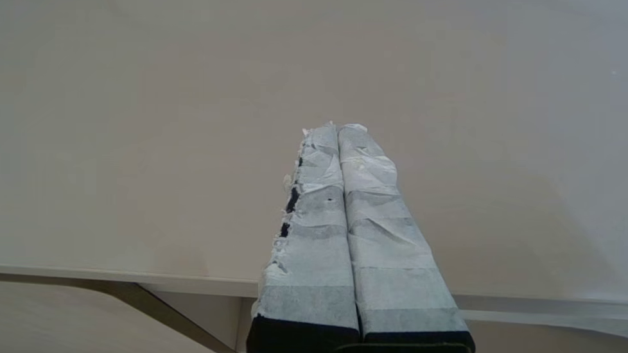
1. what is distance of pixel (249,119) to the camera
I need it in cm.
It's 27.4 centimeters away.
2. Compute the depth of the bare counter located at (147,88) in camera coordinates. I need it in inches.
The bare counter located at (147,88) sits about 11.3 inches away.
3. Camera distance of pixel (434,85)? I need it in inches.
11.3 inches, roughly.
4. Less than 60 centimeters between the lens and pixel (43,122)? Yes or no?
Yes
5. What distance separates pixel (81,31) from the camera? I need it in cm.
Maybe 31.6 centimeters.
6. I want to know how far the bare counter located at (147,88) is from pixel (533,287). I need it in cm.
That's roughly 26.9 centimeters.
